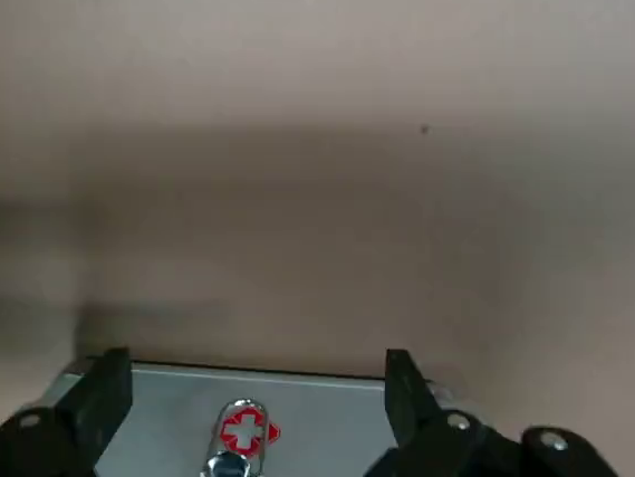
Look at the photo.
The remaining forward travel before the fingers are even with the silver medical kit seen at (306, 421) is 2.8 inches.
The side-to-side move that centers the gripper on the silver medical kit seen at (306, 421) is 0.8 inches right.
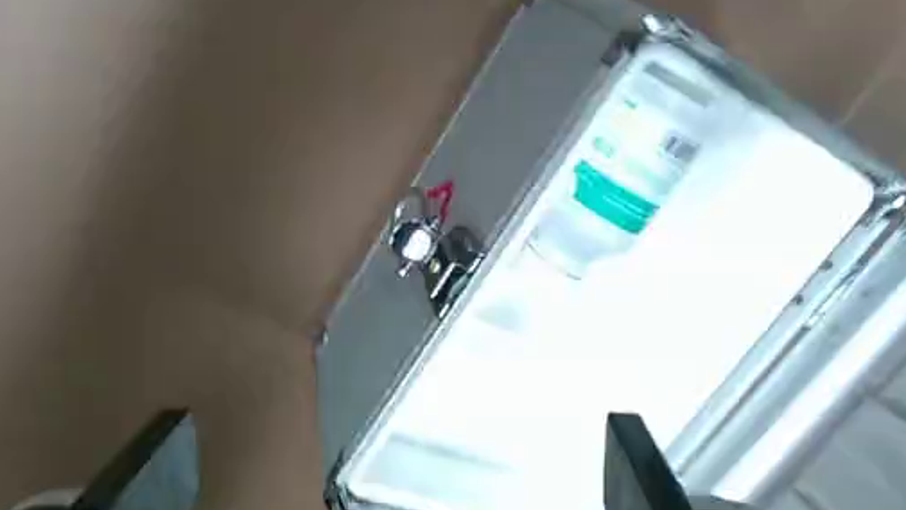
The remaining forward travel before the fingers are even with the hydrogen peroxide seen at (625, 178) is 4.4 inches.
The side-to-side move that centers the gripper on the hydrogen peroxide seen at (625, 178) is 3.0 inches right.
